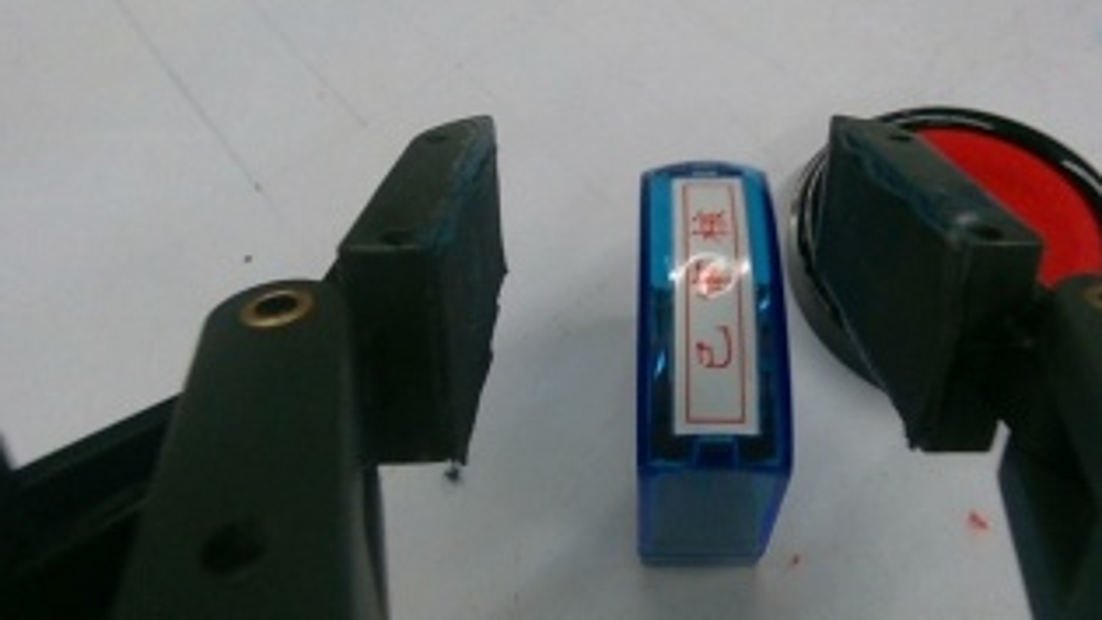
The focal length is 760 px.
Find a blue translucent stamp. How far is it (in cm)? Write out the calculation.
Pixel: (711, 331)
Endpoints: (638, 362), (788, 362)
Size in the image = 788 - 638 = 150 px
Physical size: about 1.9 cm
Distance = focal length * physical size / size in the image = 760 * 1.9 / 150 = 9.6 cm
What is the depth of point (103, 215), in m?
0.184
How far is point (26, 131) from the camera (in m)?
0.201
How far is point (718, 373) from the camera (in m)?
0.094
